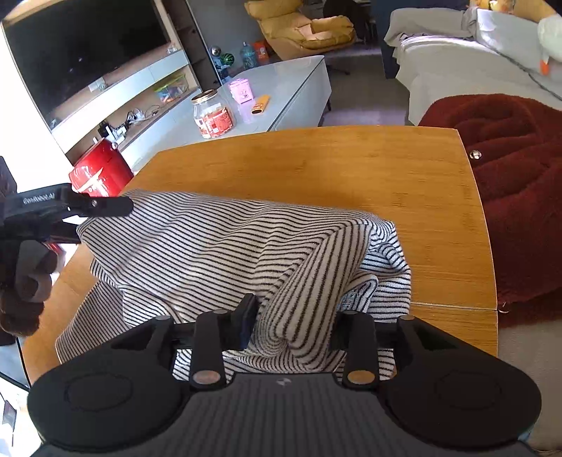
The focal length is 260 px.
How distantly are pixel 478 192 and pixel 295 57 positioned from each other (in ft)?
7.390

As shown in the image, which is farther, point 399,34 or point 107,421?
point 399,34

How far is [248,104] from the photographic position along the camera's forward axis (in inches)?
36.09

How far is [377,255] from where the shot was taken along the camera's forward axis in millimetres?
148

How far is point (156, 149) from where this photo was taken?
92.3cm

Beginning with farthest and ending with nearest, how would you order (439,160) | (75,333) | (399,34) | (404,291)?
1. (399,34)
2. (439,160)
3. (75,333)
4. (404,291)

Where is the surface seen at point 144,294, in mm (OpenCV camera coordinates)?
(-98, 39, 162)

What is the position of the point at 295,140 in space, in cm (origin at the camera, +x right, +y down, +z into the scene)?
(1.7, -14.5, 37.0)

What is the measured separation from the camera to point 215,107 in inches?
28.32

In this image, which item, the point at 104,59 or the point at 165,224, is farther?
the point at 104,59

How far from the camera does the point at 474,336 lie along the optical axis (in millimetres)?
138

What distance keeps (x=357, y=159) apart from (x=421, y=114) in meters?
0.727

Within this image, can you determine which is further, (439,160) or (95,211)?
(439,160)

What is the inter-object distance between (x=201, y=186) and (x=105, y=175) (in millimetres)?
798

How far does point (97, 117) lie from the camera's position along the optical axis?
1.587m

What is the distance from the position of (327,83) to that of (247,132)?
3.209 feet

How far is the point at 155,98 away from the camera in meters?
2.291

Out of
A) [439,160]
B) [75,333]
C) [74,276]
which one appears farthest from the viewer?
[74,276]

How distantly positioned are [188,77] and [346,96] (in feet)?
6.159

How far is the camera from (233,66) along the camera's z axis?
10.545ft

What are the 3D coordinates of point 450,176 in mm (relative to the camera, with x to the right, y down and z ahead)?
(183, -68, 239)

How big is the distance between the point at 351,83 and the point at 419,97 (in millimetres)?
1433

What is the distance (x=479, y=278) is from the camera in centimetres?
16.3
